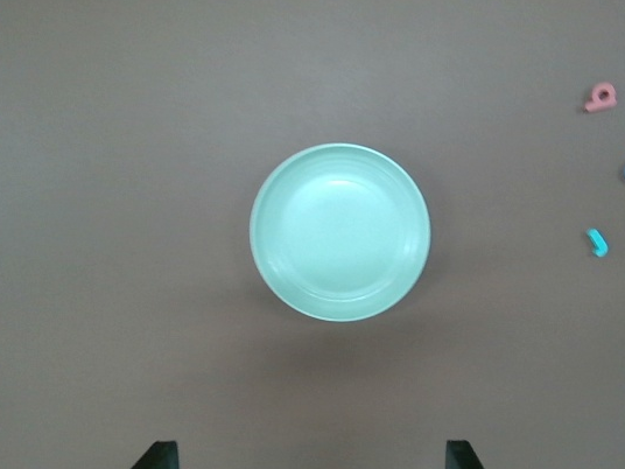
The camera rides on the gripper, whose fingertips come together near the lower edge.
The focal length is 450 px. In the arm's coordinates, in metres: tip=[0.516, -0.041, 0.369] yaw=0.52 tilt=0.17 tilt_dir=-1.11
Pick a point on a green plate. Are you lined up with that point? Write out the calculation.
Green plate: at (342, 232)
Spot straight below the gripper: (335, 250)
Gap right in the picture ≈ 0.007 m
Gap up in the picture ≈ 0.021 m
Picture right, in the arm's axes = (cos(yaw), sin(yaw)) = (cos(0.52), sin(0.52)) = (0.868, 0.497)
Picture up, in the arm's axes = (-sin(yaw), cos(yaw)) = (-0.497, 0.868)
Move = gap right × picture right + gap up × picture up = 0.007 × (0.868, 0.497) + 0.021 × (-0.497, 0.868) = (-0.004, 0.022) m
Target = tip + move = (0.516, -0.041) + (-0.004, 0.022) = (0.512, -0.019) m
Length of the move = √((-0.004)² + 0.022²) = 0.022 m
Lined up (within 0.02 m)? 0.022 ≥ 0.02, so no
